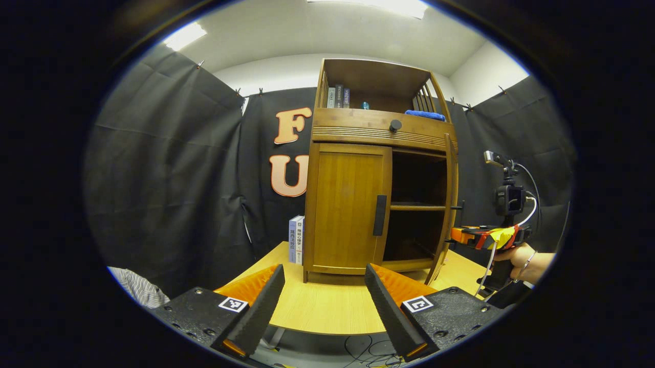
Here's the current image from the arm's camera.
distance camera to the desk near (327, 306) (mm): 396
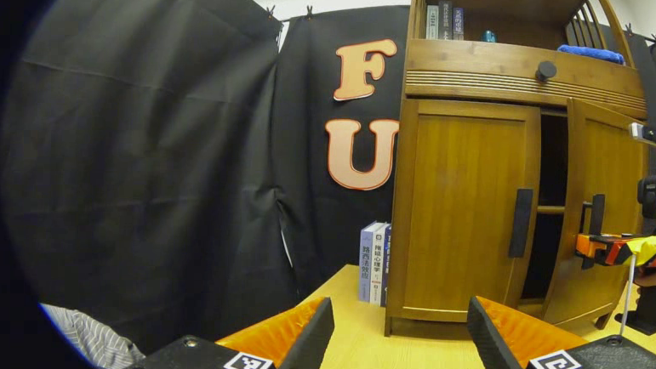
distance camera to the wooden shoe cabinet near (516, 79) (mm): 400
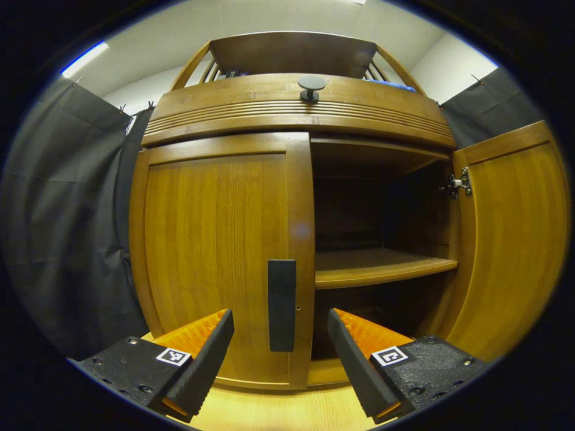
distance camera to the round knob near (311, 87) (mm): 208
